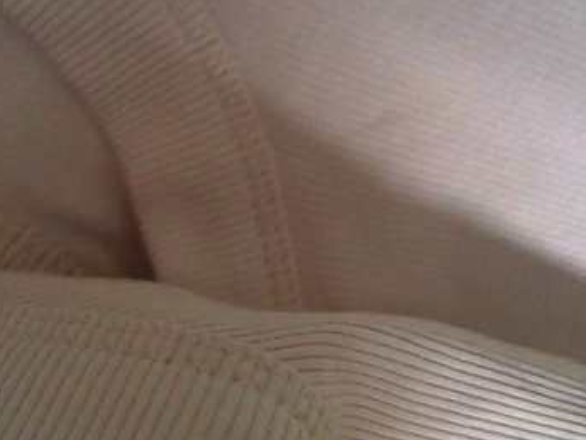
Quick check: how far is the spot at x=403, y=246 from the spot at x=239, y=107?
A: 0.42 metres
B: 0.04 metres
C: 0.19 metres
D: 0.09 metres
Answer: B: 0.04 metres
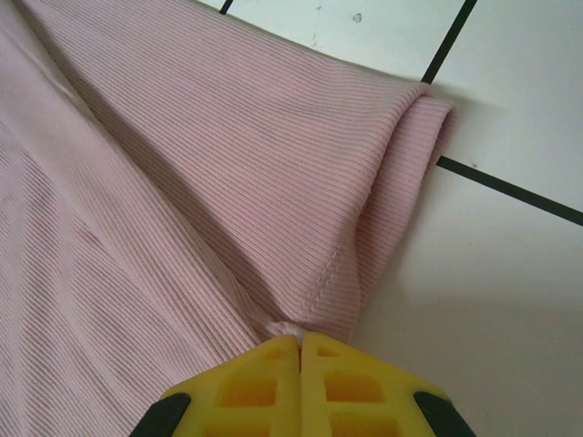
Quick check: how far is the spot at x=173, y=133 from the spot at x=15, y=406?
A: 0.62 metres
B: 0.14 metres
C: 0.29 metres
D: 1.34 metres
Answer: B: 0.14 metres
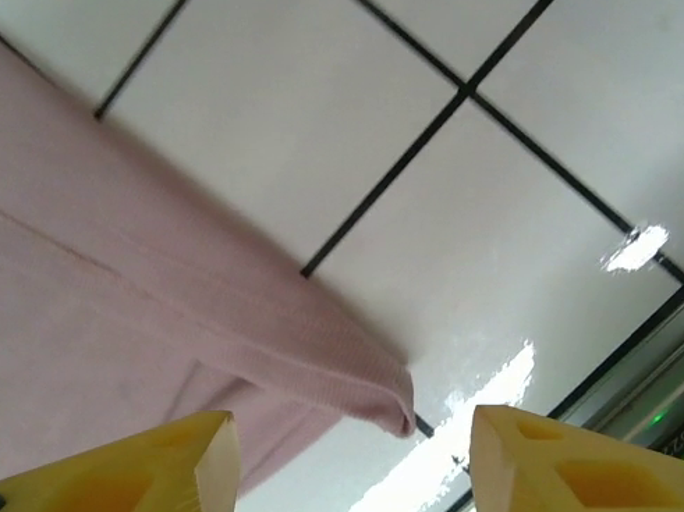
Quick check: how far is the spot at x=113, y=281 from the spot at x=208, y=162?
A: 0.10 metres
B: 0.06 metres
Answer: B: 0.06 metres
